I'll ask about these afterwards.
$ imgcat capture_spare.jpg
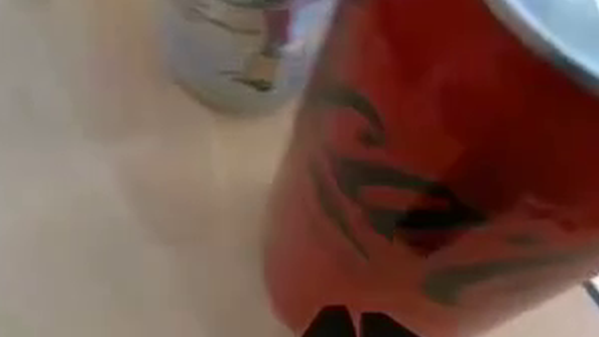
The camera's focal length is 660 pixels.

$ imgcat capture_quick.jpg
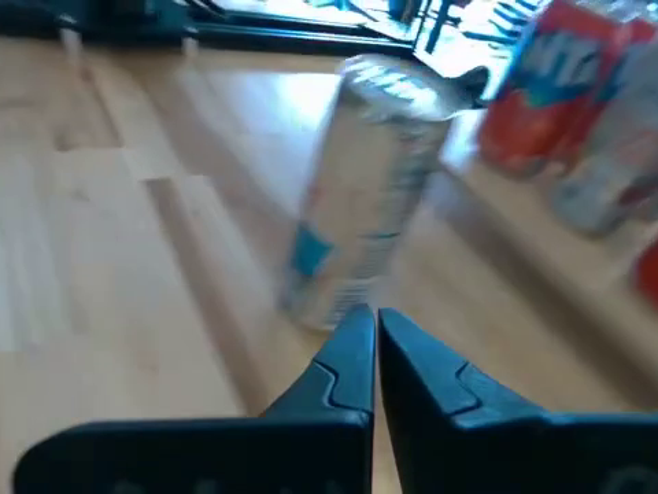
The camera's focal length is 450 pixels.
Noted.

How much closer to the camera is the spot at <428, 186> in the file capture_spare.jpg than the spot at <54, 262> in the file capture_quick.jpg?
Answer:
149 mm
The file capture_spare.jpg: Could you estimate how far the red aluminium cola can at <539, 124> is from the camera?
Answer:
around 73 mm
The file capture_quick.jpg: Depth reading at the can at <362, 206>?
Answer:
around 194 mm
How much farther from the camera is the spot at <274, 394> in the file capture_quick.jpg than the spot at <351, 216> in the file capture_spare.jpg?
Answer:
105 mm
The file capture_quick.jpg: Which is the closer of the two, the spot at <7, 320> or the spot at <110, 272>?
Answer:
the spot at <7, 320>
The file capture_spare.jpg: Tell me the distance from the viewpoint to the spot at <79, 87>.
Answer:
around 204 mm
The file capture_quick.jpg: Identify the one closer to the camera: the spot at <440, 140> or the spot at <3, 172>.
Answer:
the spot at <440, 140>
